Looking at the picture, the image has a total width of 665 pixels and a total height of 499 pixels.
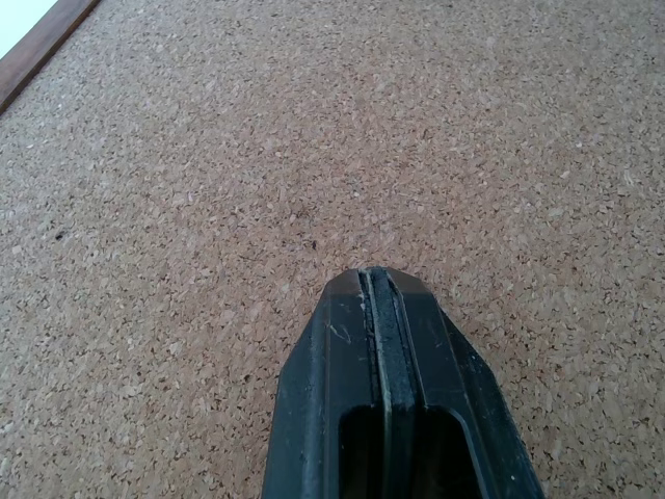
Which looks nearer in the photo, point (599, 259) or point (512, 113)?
point (599, 259)

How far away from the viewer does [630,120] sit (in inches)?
4.89

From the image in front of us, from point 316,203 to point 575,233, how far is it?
7.1 cm

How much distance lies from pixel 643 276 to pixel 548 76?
7.3 cm

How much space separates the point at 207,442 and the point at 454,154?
10.3 cm

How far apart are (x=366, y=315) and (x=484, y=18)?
135 millimetres

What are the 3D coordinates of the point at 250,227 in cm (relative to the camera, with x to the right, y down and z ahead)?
(-2.4, -0.7, 12.1)

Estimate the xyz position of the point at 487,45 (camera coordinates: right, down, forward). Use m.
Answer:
(0.055, -0.073, 0.145)

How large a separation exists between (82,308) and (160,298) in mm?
23

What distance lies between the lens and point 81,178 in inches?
5.38

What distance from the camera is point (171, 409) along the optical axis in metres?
0.10

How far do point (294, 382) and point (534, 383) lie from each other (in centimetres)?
6.0

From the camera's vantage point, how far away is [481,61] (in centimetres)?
14.2

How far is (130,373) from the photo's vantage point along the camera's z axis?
0.10 metres

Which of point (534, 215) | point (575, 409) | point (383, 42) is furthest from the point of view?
point (383, 42)

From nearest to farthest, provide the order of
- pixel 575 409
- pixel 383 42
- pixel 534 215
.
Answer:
pixel 575 409 < pixel 534 215 < pixel 383 42

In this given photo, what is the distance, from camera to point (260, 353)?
0.338ft

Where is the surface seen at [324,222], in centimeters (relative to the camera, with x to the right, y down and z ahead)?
(-0.2, -0.8, 11.9)

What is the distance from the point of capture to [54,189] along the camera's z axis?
136 mm

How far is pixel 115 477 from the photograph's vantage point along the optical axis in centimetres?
9.4

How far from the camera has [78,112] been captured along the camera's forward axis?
0.497ft

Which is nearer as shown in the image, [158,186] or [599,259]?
[599,259]
